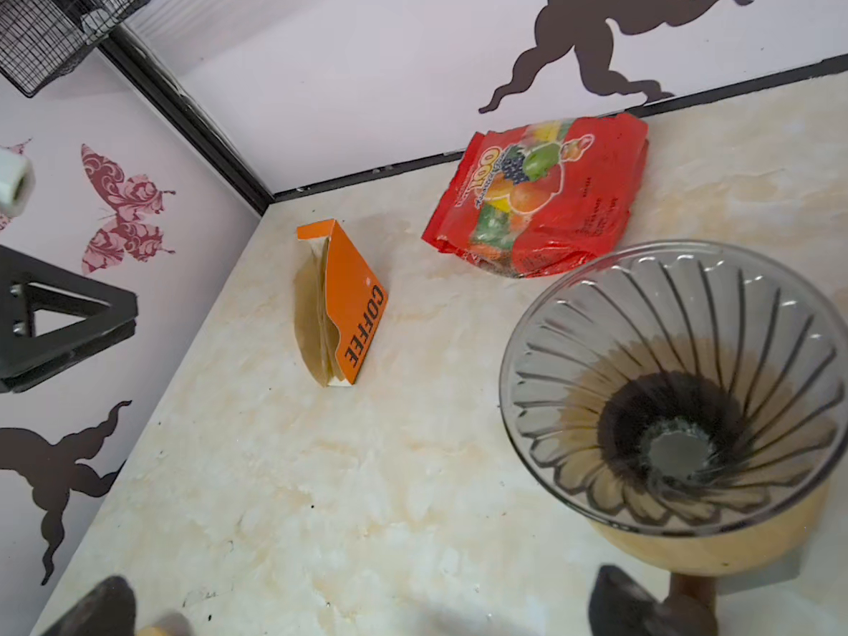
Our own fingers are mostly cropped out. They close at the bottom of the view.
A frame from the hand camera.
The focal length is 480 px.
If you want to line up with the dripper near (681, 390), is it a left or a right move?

Right.

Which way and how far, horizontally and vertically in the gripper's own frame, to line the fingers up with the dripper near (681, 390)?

15.1 centimetres right and 3.9 centimetres down.

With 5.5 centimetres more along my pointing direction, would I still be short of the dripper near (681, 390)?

Yes.

